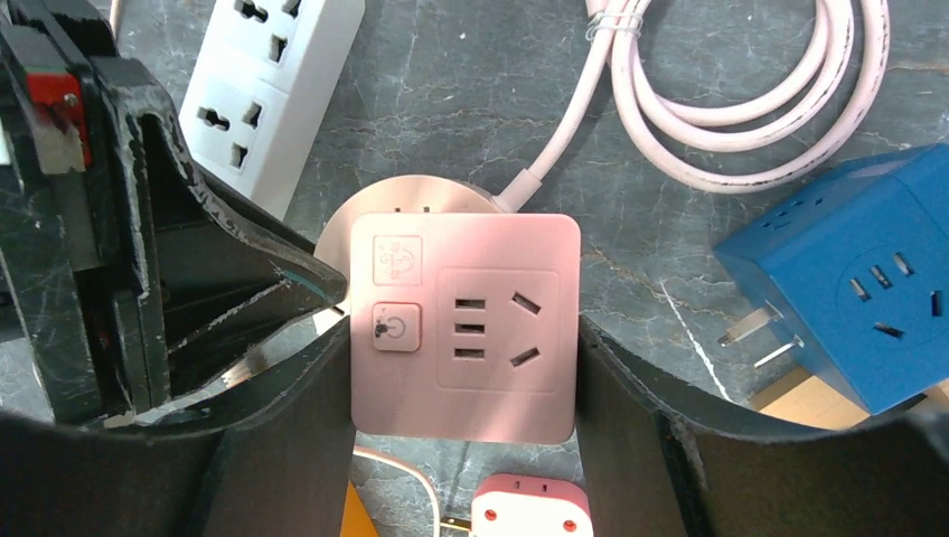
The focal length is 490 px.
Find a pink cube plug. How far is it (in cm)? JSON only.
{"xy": [492, 279], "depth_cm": 11.9}
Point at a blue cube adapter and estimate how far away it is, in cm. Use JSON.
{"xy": [862, 302], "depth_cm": 14.1}
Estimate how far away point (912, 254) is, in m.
0.137
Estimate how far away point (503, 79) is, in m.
0.213
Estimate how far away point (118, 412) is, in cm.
13.2
